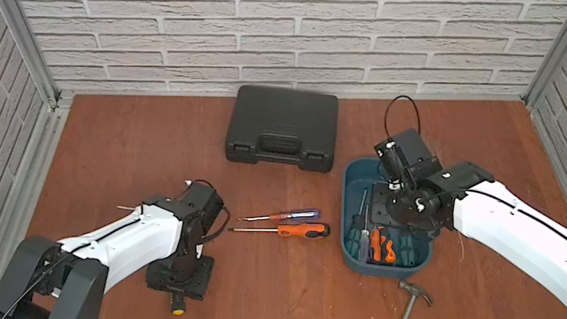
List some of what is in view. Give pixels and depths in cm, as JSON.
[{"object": "black plastic tool case", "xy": [256, 111], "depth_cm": 116.4}]
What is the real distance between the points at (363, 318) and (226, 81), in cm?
64.2
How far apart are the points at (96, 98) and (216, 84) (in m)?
0.304
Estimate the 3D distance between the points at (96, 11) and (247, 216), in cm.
55.0
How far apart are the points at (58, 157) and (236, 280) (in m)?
0.500
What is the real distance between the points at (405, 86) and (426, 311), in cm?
57.0
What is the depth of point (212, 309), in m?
0.900
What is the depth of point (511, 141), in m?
1.155
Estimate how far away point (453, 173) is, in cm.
63.3
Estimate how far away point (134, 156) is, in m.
1.111
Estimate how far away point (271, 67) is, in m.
1.208
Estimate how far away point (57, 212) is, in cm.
102.7
